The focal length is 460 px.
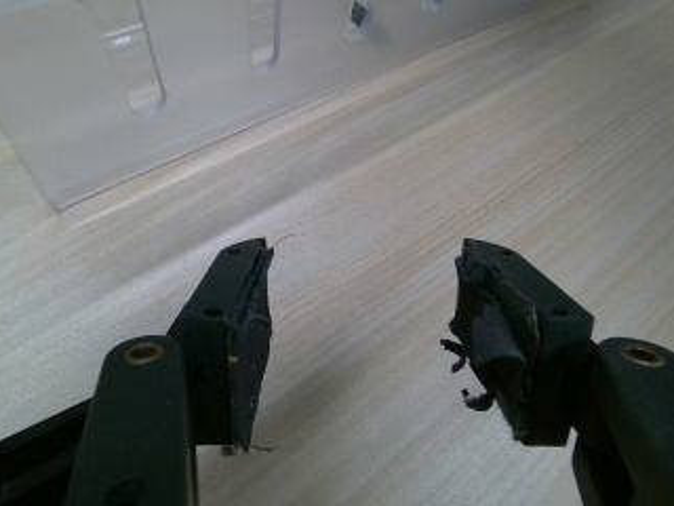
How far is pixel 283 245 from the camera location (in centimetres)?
15.2

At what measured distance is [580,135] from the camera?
0.208 meters

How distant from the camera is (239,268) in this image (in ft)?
0.301

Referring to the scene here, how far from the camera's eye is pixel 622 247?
18.4 centimetres

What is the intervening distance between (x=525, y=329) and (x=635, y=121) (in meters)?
0.198

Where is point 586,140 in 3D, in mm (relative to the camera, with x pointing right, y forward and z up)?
(112, 208, 51)

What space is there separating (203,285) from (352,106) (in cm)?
12.4

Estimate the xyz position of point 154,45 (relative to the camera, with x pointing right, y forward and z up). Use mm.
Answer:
(-46, 114, 52)

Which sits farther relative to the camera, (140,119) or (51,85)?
(140,119)

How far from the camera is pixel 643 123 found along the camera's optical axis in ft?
0.727

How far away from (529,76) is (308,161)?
0.124 m

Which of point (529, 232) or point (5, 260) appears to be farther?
point (529, 232)

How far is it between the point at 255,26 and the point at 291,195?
2.16 inches

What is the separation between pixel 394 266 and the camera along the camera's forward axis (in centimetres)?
15.8

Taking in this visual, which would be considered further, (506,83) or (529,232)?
(506,83)

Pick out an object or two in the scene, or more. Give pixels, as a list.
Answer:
- clear plastic rack (121, 95)

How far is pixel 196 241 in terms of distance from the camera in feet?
0.481

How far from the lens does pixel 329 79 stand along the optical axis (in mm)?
176
